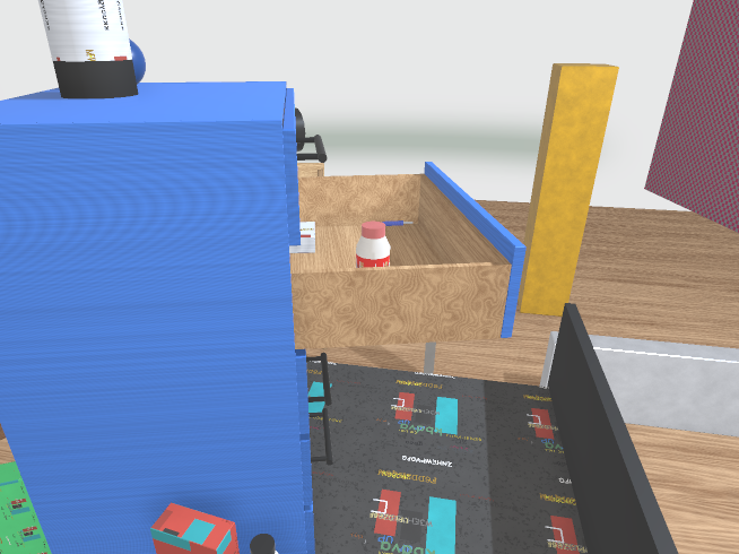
What is the distance between the camera and the spot at (182, 162)? A rough figure will do.
18 inches
Give the depth of the box at (7, 521) relative to the camera. A rough figure will do.
25 inches
nearer the camera? the spot at (737, 500) or the spot at (137, 544)
The spot at (137, 544)
What distance is the spot at (198, 179) from the camera at? A rough figure will do.
18 inches
Compare the depth of the spot at (405, 325) and the spot at (593, 143); which is closer to the camera?
The spot at (405, 325)
